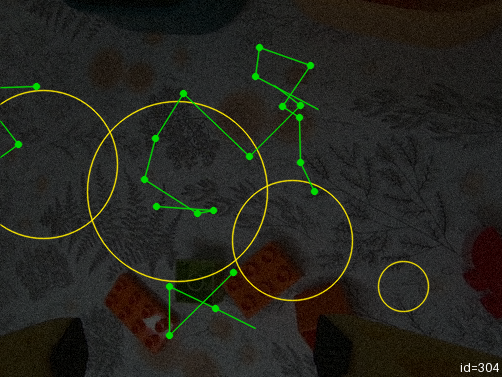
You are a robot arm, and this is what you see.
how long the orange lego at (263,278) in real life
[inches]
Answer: It measures roughly 2.0 inches.
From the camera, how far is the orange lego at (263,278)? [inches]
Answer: About 10.7 inches from the camera.
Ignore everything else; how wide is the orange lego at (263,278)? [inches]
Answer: 1.2 inches or so.
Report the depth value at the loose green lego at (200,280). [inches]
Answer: It's about 11.6 inches away.
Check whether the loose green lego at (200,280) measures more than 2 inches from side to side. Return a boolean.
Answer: False
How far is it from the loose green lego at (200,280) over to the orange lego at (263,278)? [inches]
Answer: The distance is about 2.0 inches.
